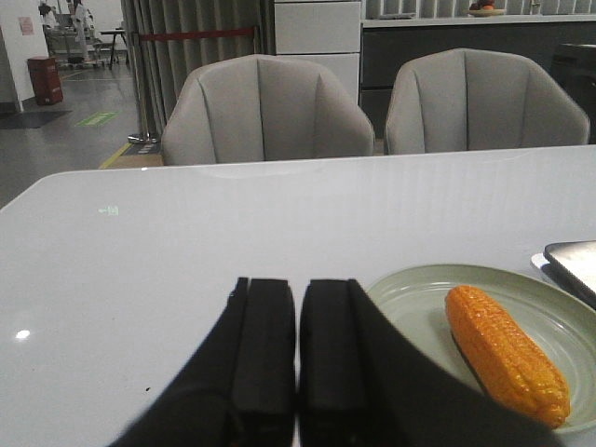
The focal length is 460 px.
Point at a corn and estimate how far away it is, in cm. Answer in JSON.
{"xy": [518, 376], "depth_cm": 28.9}
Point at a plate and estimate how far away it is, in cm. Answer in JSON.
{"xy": [408, 295], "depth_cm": 42.3}
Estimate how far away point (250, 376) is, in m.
0.08
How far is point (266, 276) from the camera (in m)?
0.49
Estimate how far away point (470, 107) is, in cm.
118.2
